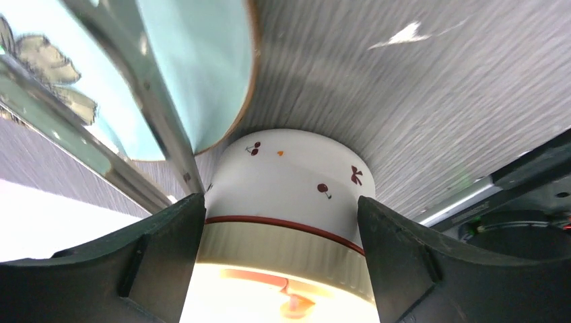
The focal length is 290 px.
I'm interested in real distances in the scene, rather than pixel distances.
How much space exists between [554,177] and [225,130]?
0.188m

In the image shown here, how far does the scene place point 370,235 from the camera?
0.126m

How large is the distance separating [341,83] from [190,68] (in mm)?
73

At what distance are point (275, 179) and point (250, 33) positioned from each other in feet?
0.226

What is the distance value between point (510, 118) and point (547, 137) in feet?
0.082

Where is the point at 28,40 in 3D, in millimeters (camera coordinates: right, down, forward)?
(-131, -63, 147)

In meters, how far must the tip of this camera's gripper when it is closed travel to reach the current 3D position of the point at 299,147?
0.030

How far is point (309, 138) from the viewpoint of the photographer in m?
0.166

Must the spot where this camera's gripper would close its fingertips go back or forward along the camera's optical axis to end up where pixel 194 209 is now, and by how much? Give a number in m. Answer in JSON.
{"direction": "back", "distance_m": 0.019}

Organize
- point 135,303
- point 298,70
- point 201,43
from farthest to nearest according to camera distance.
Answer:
1. point 298,70
2. point 201,43
3. point 135,303

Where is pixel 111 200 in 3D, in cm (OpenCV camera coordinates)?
(-19.9, 4.2, 33.2)

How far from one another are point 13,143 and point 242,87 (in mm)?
262

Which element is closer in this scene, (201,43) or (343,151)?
(201,43)

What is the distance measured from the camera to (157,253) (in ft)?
0.306

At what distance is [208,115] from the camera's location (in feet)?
0.502

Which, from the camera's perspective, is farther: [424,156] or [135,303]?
[424,156]

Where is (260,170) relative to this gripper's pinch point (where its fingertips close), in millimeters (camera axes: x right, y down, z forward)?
(-10, -14, 3)

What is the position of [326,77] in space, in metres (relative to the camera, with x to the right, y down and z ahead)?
(0.021, -0.043, 0.144)

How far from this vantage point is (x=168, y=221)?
0.336 feet

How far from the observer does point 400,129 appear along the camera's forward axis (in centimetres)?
16.4

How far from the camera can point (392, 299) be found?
3.95 inches

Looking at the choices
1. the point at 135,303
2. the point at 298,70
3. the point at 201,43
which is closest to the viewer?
the point at 135,303

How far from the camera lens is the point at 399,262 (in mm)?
95

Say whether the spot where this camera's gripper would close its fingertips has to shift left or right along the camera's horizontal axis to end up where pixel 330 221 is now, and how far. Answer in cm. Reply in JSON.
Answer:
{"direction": "right", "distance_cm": 2.3}

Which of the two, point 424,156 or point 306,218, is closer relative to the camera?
point 306,218

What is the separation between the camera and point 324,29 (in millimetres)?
125

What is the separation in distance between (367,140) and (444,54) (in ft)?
0.210
